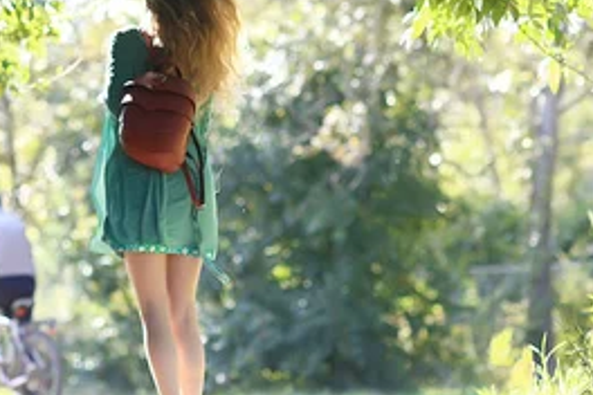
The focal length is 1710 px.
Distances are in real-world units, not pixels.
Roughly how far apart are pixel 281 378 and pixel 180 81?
41.0 ft

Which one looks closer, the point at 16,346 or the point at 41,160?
the point at 16,346

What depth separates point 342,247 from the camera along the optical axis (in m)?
18.3

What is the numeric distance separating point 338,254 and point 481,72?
3.96 metres

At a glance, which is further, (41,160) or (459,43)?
(41,160)

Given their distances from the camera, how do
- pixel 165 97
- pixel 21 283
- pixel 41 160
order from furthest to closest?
pixel 41 160 → pixel 21 283 → pixel 165 97

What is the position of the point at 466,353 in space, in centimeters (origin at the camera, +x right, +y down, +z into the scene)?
(191, 176, 1953)

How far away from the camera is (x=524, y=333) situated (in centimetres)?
1782

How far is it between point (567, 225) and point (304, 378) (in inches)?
185

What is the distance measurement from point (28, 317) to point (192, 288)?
927 cm

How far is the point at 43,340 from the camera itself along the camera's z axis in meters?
15.8

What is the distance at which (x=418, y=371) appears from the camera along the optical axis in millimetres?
19060

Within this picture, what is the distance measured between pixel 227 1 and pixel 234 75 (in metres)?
0.28

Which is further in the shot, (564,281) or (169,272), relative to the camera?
(564,281)

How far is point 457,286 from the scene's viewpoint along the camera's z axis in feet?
64.2

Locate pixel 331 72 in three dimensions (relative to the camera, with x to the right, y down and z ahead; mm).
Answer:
(366, -1314, 18072)

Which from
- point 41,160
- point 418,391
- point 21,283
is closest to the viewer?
point 21,283

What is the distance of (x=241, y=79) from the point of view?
654cm

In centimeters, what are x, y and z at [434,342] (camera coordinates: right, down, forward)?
(153, 160, 1917)

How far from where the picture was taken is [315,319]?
1833 cm

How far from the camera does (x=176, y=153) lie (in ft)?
20.5

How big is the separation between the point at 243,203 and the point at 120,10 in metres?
5.63

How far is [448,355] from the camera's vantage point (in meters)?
19.3
